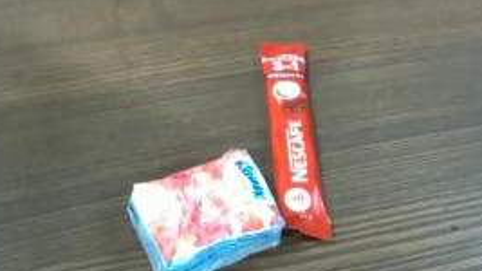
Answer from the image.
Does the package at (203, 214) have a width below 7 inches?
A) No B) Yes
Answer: B
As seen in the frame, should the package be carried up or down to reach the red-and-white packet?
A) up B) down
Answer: A
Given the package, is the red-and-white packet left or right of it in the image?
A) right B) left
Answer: A
